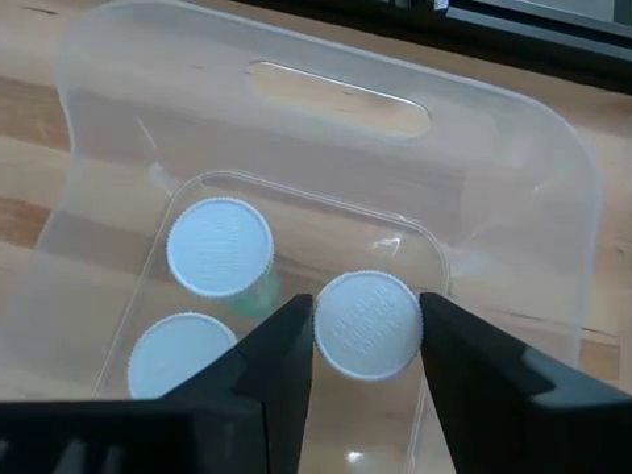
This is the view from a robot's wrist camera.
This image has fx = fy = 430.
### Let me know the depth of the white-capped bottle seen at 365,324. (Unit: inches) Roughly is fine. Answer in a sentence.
The white-capped bottle seen at 365,324 appears at a camera distance of 4 in.

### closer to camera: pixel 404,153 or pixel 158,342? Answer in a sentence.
Of pixel 404,153 and pixel 158,342, the shallower in depth is pixel 158,342.

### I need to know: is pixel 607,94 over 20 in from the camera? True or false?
false

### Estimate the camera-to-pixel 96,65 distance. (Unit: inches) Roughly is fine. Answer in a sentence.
Looking through the camera, pixel 96,65 is about 8 in away.

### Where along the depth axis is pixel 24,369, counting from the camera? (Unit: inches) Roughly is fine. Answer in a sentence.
The camera sees pixel 24,369 at a depth of 6 in.

